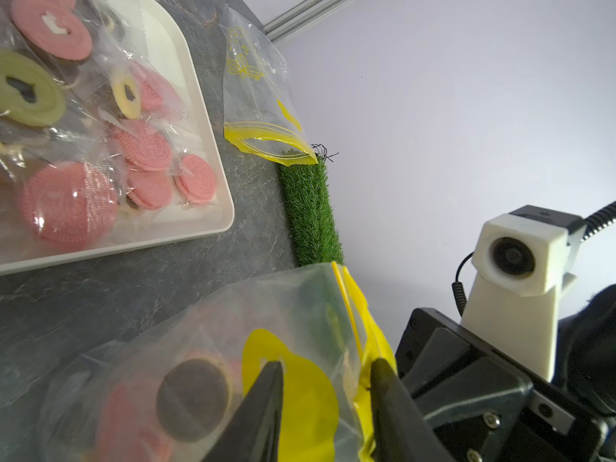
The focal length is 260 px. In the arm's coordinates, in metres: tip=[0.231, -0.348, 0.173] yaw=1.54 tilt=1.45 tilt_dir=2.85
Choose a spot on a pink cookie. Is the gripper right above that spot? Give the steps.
Pink cookie: pixel (196, 183)
Going straight down, the gripper lands at: (64, 421)
Error right in the image ≈ -0.012 m (measured parallel to the ground, though from here the point appears right of the landing spot)
Error up in the image ≈ 0.181 m
Image right, in the arm's axes = (cos(yaw), sin(yaw)) = (cos(1.54), sin(1.54)) = (0.031, 1.000)
Image up, in the arm's axes = (-sin(yaw), cos(yaw)) = (-1.000, 0.031)
Move = error right · image right + error up · image up = -0.012 · (0.031, 1.000) + 0.181 · (-1.000, 0.031) = (-0.181, -0.006) m
New position = tip + move = (0.231, -0.348) + (-0.181, -0.006) = (0.050, -0.354) m
Distance to move = √((-0.181)² + (-0.006)²) = 0.181 m
Lined up (within 0.02 m)? 0.181 ≥ 0.02, so no
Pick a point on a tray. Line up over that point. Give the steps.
Tray: pixel (170, 226)
Going straight down, the gripper lands at: (64, 421)
Error right in the image ≈ -0.008 m (measured parallel to the ground, though from here the point appears right of the landing spot)
Error up in the image ≈ 0.130 m
Image right, in the arm's axes = (cos(yaw), sin(yaw)) = (cos(1.54), sin(1.54)) = (0.031, 1.000)
Image up, in the arm's axes = (-sin(yaw), cos(yaw)) = (-1.000, 0.031)
Move = error right · image right + error up · image up = -0.008 · (0.031, 1.000) + 0.130 · (-1.000, 0.031) = (-0.130, -0.004) m
New position = tip + move = (0.231, -0.348) + (-0.130, -0.004) = (0.101, -0.352) m
Distance to move = √((-0.130)² + (-0.004)²) = 0.130 m
Lined up to begin with (within 0.02 m)? 0.130 ≥ 0.02, so no
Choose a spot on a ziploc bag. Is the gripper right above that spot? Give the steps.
Ziploc bag: pixel (263, 129)
Going straight down, the gripper lands at: (64, 421)
Error right in the image ≈ 0.014 m
Error up in the image ≈ 0.321 m
Image right, in the arm's axes = (cos(yaw), sin(yaw)) = (cos(1.54), sin(1.54)) = (0.031, 1.000)
Image up, in the arm's axes = (-sin(yaw), cos(yaw)) = (-1.000, 0.031)
Move = error right · image right + error up · image up = 0.014 · (0.031, 1.000) + 0.321 · (-1.000, 0.031) = (-0.321, 0.024) m
New position = tip + move = (0.231, -0.348) + (-0.321, 0.024) = (-0.090, -0.324) m
Distance to move = √((-0.321)² + 0.024²) = 0.322 m
Lined up (within 0.02 m)? 0.322 ≥ 0.02, so no
